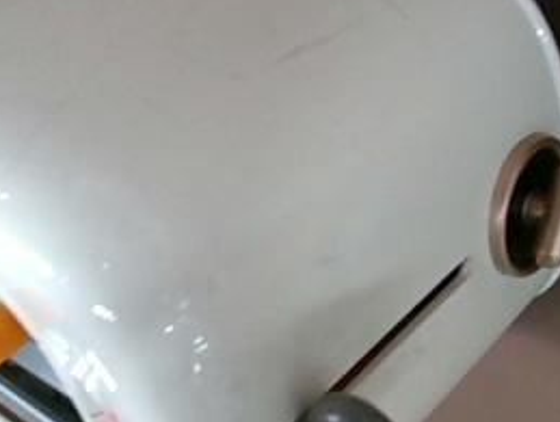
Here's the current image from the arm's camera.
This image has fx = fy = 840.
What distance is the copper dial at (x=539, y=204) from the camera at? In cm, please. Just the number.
22
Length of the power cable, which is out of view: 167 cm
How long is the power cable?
167 cm
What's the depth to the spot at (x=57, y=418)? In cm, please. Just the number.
25
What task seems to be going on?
The camera is close to a white appliance-like object, perhaps to work its knob or lever, but the task isn't clear from this view.
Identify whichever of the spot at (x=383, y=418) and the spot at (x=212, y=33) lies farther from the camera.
spot at (x=212, y=33)
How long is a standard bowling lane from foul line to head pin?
It is 60 feet, or about 18.3 metres, long.
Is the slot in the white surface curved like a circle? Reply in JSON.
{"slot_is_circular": false, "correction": "The slot is a straight, narrow line."}
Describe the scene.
A glossy white, rounded surface fills most of the view, with bright reflections at the lower left. A narrow dark slot runs diagonally across it towards a round copper-coloured fitting at the right, and a dark grey rounded knob sits at the bottom edge. A bit of orange shows at the far left, and a plain brownish surface is at the lower right.
